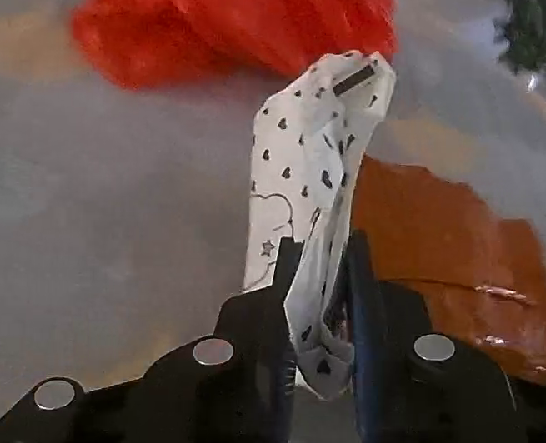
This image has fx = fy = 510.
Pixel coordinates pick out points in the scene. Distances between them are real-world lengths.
Q1. Measure the straight-line distance from the spot at pixel column 132, row 69 to the spot at pixel column 448, row 79.
A1. 19.5cm.

Q2. What distance separates the spot at pixel column 427, row 62 from the camera?
A2. 29.3cm.

Q3. Report the depth value at the spot at pixel column 430, row 119.
A3. 25.7cm.

Q4. Between the spot at pixel column 120, row 91 and the spot at pixel column 430, row 119, how far is it?
A4. 15.9cm.

Q5. how far away is the spot at pixel column 132, row 69 from the camera in this shot
A5. 18.5cm.

Q6. Give an estimate of the distance between the spot at pixel column 465, row 227 and the spot at pixel column 157, row 213.
A6. 9.9cm.

